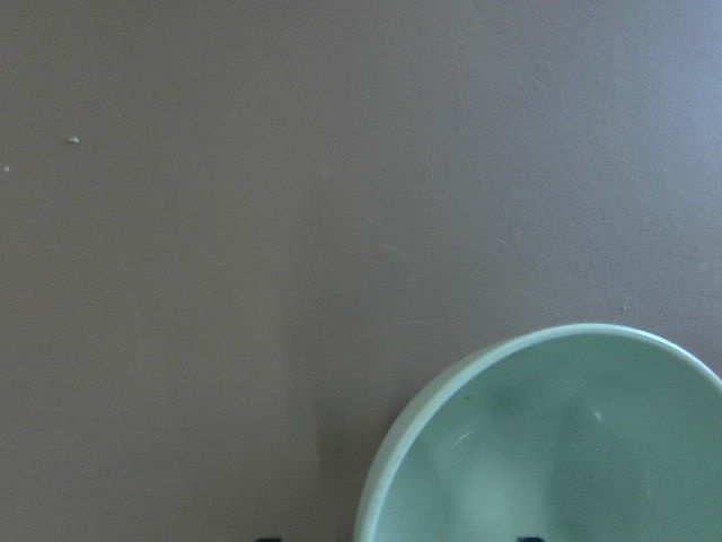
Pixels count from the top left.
What depth does the camera see the spot at (44, 43) at? No need to be exact. Answer: ~172 mm
How far into the scene is the spot at (415, 517), counting from the camera? No need to be exact. Answer: ~184 mm
distance camera the spot at (108, 326)
No need to be exact. Answer: ~171 mm
Depth reading at the spot at (702, 503)? No need to be exact. Answer: ~184 mm
depth of the spot at (72, 299)
No need to be exact. Answer: ~169 mm
Let me check the distance from the spot at (108, 326) to the spot at (200, 428). No need to be exact. Answer: ~45 mm
What depth does the camera see the spot at (200, 428) at? No need to be exact. Answer: ~176 mm
